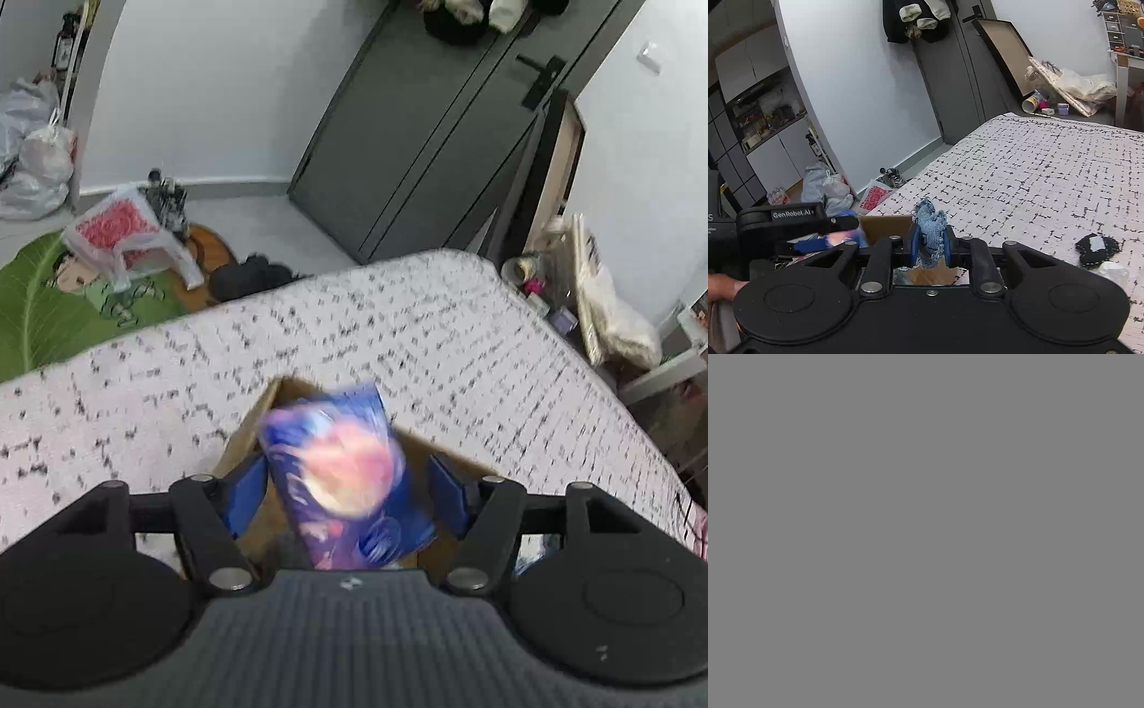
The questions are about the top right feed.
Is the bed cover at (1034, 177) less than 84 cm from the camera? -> yes
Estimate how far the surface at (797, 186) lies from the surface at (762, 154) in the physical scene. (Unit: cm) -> approximately 60.4 cm
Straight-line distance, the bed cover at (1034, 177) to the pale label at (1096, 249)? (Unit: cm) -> approximately 21.7 cm
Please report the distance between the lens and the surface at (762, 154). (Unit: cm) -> approximately 172.2 cm
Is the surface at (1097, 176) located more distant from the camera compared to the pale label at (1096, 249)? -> yes
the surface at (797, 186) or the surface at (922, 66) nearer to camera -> the surface at (922, 66)
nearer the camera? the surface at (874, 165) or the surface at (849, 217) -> the surface at (849, 217)
